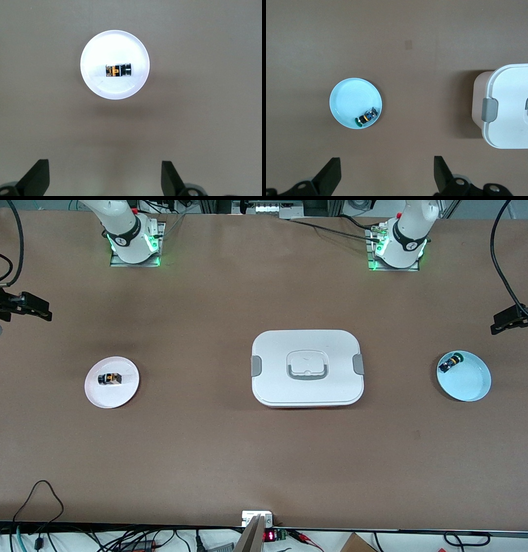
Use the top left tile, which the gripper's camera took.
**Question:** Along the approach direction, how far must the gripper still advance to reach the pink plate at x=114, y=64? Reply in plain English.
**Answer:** The forward distance from the fingertips along the approach axis to the pink plate at x=114, y=64 is 36.9 cm.

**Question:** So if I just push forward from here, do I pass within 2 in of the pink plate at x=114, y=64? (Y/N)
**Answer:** N

